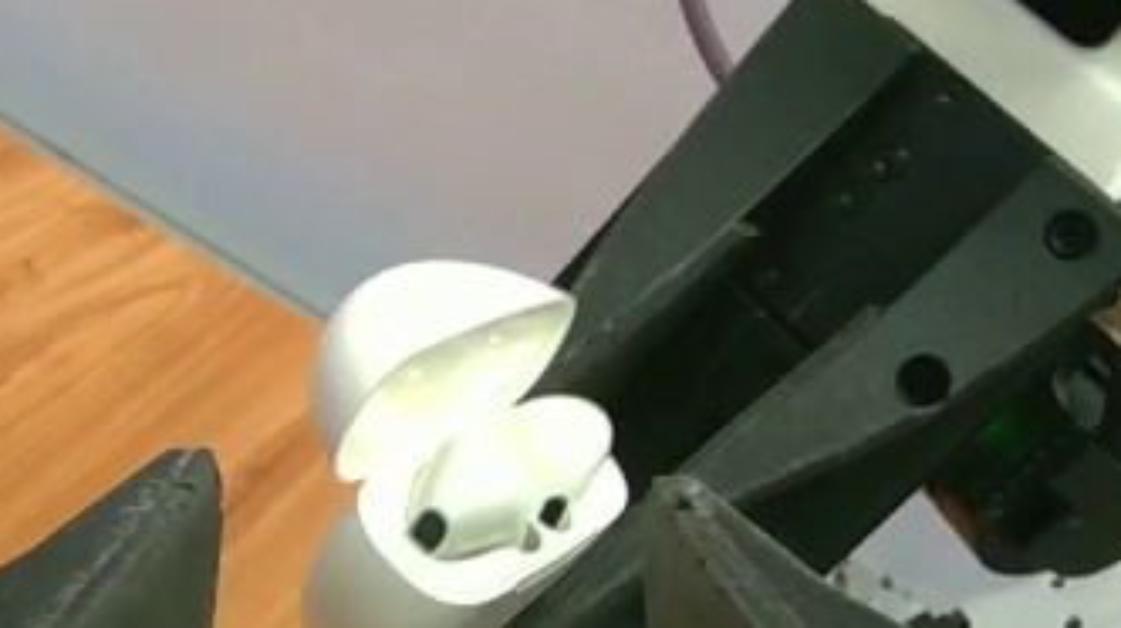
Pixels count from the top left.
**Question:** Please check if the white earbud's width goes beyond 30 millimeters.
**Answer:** no

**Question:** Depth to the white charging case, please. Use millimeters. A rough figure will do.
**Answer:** 151 millimeters.

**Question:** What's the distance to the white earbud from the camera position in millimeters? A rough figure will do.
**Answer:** 152 millimeters.

